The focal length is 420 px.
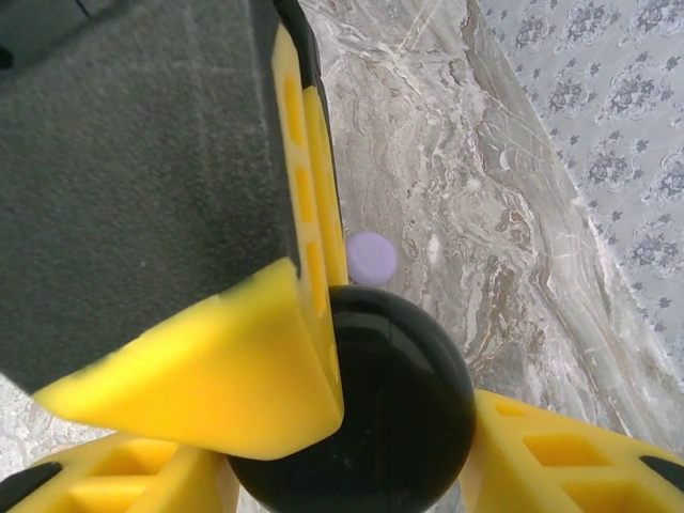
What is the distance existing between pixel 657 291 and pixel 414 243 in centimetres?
31.6

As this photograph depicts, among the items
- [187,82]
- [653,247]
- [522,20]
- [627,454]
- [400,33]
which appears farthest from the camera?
[522,20]

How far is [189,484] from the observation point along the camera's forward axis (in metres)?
0.064

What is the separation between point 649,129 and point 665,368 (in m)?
0.269

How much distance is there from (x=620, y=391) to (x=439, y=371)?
0.449 metres

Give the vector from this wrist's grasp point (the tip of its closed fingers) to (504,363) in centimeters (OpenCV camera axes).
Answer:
(14.8, 6.5, 29.2)

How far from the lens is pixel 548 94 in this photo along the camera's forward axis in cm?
57.4

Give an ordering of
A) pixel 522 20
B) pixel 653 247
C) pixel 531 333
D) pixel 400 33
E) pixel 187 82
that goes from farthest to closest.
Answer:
pixel 522 20, pixel 400 33, pixel 653 247, pixel 531 333, pixel 187 82

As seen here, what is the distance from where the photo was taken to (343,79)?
46.3 centimetres

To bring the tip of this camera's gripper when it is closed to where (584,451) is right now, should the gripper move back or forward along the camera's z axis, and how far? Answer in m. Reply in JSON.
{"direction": "back", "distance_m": 0.025}

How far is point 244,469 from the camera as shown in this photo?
8.0 cm

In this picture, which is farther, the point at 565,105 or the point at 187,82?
the point at 565,105

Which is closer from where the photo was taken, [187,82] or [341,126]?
[187,82]

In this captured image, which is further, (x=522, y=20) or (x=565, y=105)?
(x=522, y=20)

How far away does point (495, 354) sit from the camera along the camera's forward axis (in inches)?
15.21

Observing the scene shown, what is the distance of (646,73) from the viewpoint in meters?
0.468

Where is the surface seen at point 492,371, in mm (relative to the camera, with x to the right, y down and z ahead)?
(134, 105, 377)

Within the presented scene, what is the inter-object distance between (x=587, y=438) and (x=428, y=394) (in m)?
0.027

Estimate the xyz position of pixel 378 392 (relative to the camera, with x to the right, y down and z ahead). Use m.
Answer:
(0.006, 0.026, 0.078)

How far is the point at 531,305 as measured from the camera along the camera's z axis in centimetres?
42.7

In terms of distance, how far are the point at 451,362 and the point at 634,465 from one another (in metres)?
0.031

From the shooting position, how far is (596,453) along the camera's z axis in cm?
6.5

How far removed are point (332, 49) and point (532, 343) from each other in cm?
38.5

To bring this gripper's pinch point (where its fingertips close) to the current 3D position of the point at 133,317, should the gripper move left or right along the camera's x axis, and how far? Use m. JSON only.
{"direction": "left", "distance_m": 0.023}

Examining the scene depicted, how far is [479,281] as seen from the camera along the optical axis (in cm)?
41.5

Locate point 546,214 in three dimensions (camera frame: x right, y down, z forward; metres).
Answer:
(0.241, -0.050, 0.494)

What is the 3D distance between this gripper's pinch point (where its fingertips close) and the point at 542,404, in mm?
356
